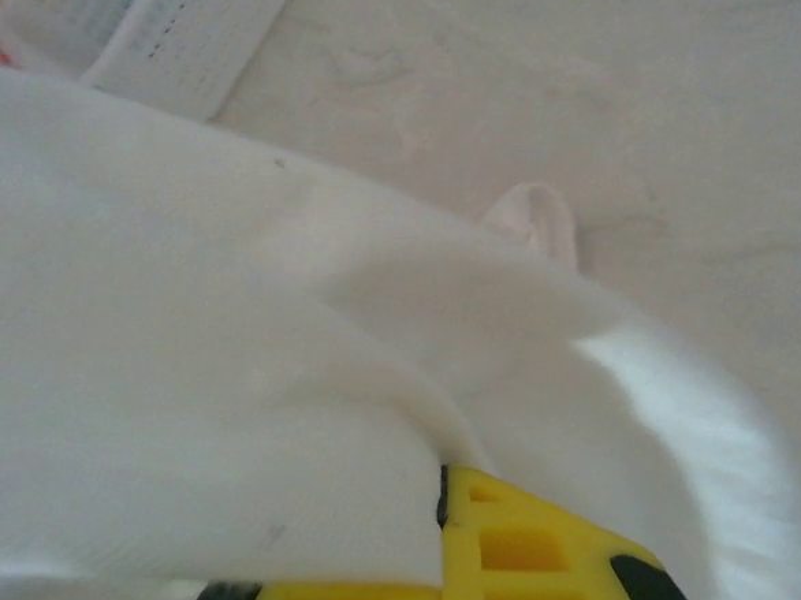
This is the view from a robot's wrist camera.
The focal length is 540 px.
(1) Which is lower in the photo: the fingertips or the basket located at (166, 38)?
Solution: The fingertips.
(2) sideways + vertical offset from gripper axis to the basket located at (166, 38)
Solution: Left: 189 mm / up: 70 mm.
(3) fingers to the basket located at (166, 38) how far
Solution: 400 mm.
